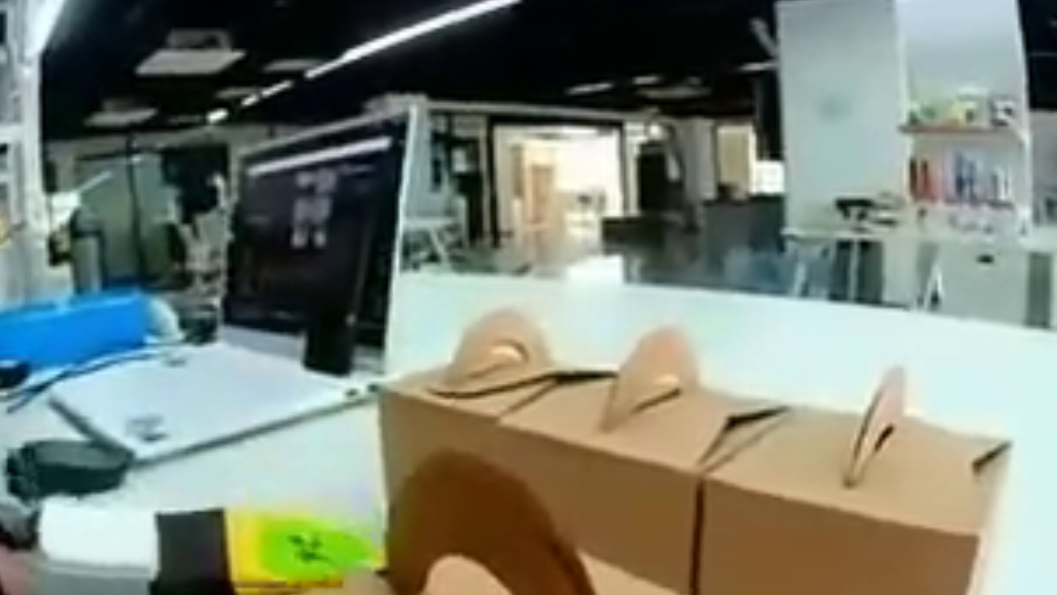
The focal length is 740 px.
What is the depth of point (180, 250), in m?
5.36
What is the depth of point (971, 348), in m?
0.71
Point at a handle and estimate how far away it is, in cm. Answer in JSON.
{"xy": [460, 505], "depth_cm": 14.2}
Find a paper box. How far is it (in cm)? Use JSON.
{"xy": [848, 523], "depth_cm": 20.0}
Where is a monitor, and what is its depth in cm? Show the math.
Position in the image: (320, 190)
Endpoints: (298, 338), (331, 127)
Size in the image = sqrt((331 - 298)^2 + (338 - 127)^2) = 214 px
True size ≈ 22.5 cm
Depth = focal length * true size / size in the image = 740 * 22.5 / 214 = 77.8 cm
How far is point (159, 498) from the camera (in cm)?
45.4
